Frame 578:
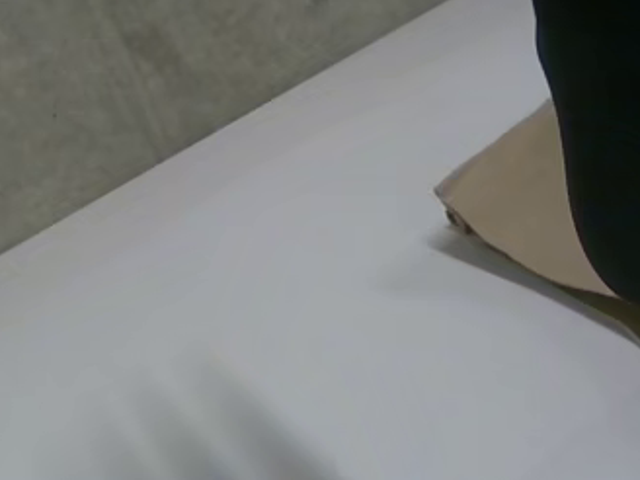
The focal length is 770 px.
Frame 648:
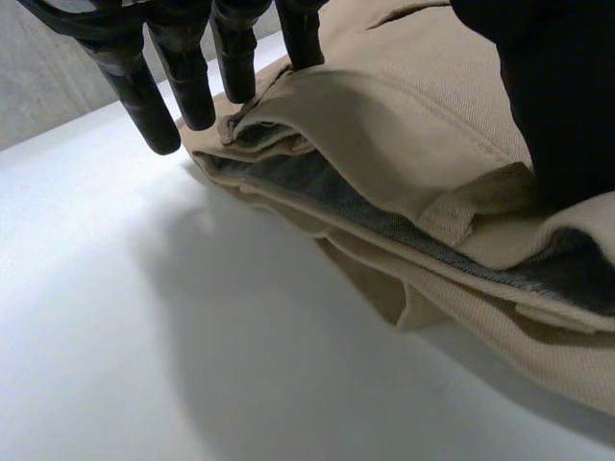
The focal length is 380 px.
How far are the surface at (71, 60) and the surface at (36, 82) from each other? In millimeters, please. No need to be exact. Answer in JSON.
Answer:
{"estimate_mm": 54}
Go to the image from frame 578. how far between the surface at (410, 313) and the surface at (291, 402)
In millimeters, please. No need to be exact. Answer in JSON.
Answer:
{"estimate_mm": 78}
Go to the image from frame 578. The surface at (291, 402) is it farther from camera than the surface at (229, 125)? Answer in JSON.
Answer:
{"estimate": false}
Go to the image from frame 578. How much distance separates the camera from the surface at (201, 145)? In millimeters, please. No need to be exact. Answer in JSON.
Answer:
{"estimate_mm": 693}
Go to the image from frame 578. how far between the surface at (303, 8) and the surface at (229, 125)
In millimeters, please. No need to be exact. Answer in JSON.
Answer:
{"estimate_mm": 136}
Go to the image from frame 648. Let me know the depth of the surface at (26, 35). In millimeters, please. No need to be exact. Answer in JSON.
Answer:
{"estimate_mm": 479}
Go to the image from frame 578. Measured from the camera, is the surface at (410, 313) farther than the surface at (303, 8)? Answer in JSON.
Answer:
{"estimate": false}
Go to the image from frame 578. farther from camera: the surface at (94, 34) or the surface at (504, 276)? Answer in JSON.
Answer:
{"estimate": "surface at (94, 34)"}
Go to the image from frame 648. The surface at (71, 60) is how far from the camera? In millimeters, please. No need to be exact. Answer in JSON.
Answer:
{"estimate_mm": 514}
